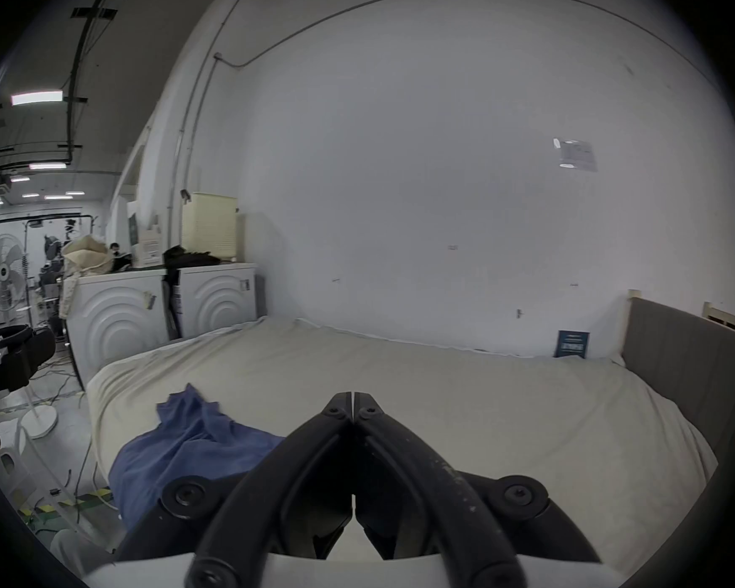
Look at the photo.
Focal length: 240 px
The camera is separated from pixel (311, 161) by 1362 mm.
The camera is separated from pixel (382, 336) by 1295 mm.
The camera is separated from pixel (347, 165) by 1259 mm.
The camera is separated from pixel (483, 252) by 1024 mm.
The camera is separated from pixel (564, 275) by 862 mm.
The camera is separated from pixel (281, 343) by 1003 mm.
